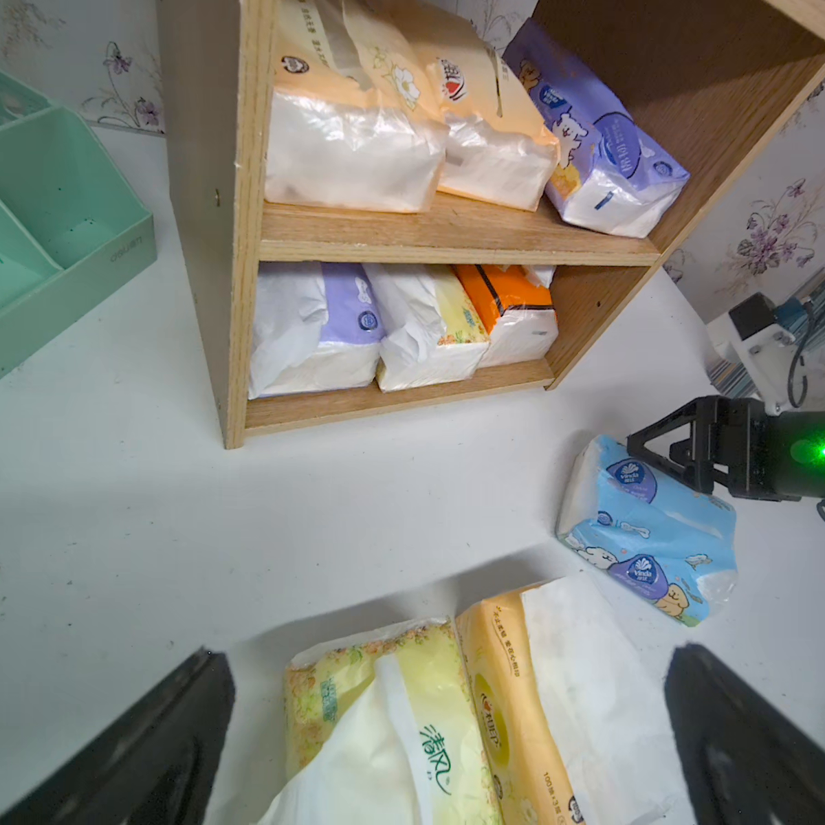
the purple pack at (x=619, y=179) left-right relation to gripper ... Right
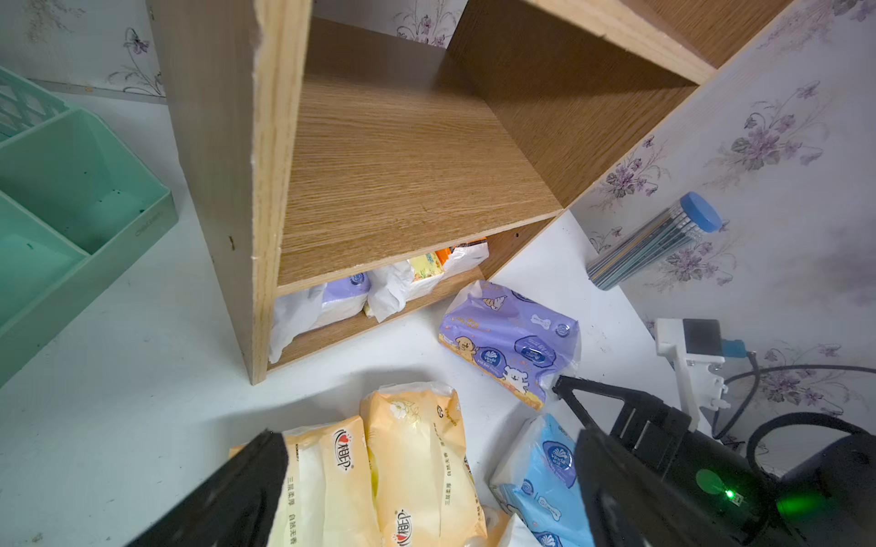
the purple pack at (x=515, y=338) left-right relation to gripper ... Right
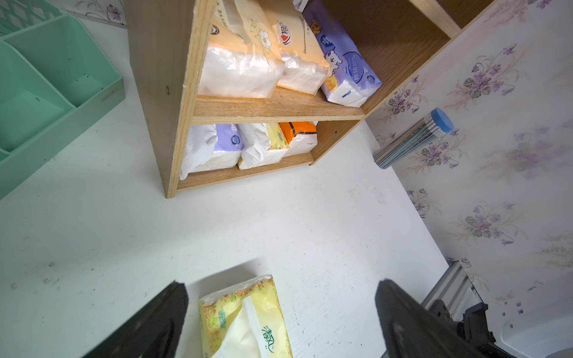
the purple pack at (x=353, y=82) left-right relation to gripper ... Right
